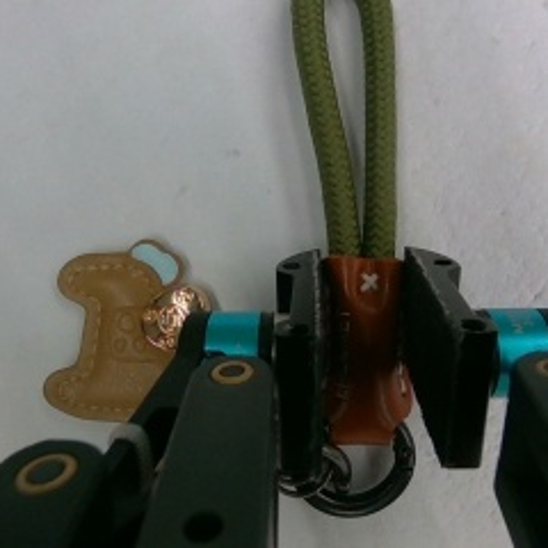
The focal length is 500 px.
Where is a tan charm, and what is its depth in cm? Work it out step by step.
Pixel: (110, 332)
Endpoints: (51, 405), (164, 247)
Span in the image = √((164 - 51)² + (405 - 247)²) = 194 px
Physical span ≈ 4.5 cm
Distance = focal length · physical span / span in the image = 500 · 4.5 / 194 = 11.6 cm
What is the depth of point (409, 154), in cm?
11.4
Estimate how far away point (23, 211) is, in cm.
11.3
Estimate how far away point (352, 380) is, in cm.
9.2
